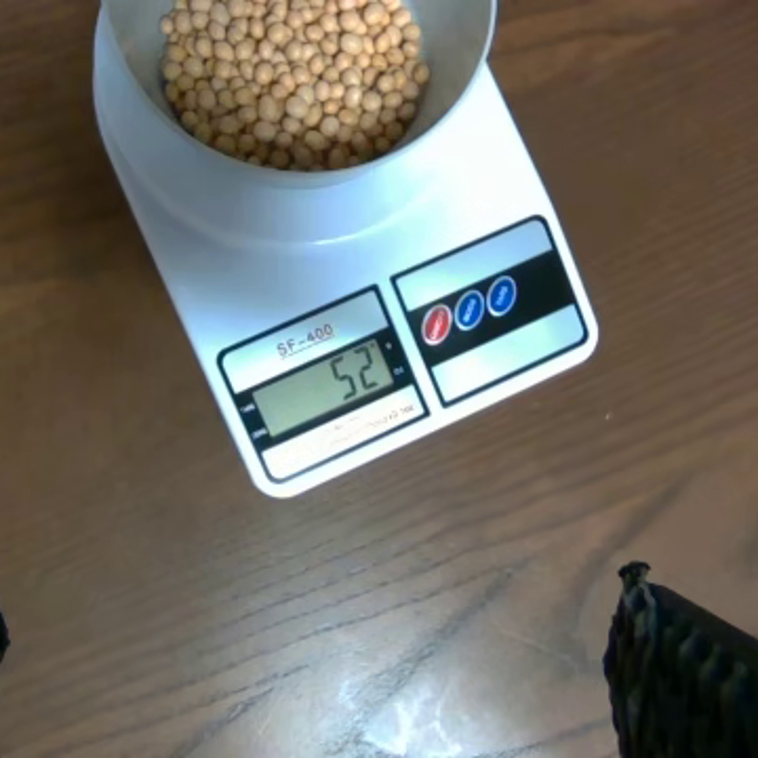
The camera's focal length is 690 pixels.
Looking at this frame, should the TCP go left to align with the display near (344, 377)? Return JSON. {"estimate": false}
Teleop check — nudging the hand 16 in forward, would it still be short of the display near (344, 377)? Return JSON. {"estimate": false}
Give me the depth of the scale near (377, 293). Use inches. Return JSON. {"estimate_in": 10.4}
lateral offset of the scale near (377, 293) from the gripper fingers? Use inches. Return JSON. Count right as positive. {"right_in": 1.0}
